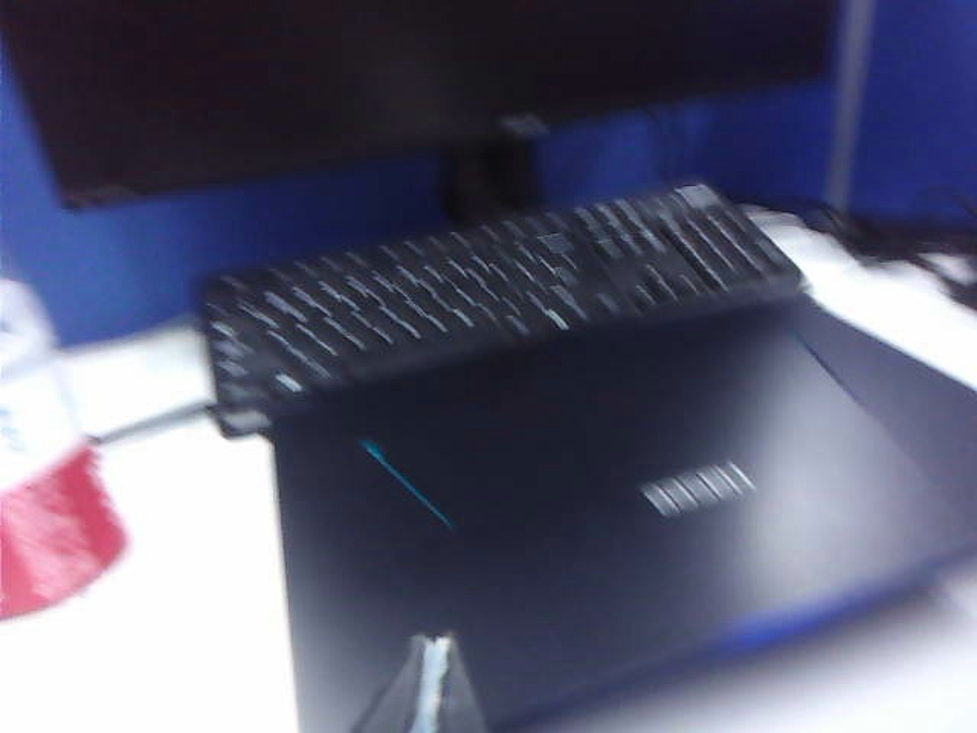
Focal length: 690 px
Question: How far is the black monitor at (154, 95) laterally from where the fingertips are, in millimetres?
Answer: The lateral shift required before the jaws line up with the black monitor at (154, 95) is 199 millimetres left.

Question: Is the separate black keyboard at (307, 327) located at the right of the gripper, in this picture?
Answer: no

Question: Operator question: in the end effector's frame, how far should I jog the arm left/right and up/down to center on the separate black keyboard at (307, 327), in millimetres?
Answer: To center the separate black keyboard at (307, 327) on the tool axis, the gripper moves 127 millimetres left and 126 millimetres down.

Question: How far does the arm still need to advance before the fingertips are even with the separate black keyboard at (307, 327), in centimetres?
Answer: Only counting the approach direction, the separate black keyboard at (307, 327) is forward of the fingertip plane by 36.2 centimetres.

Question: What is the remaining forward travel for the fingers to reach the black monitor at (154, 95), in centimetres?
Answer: Along the gripper's pointing direction, the black monitor at (154, 95) lies ahead of the fingertips by 37.1 centimetres.

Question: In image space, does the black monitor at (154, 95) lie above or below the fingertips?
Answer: The black monitor at (154, 95) appears above the fingertips in the camera image.

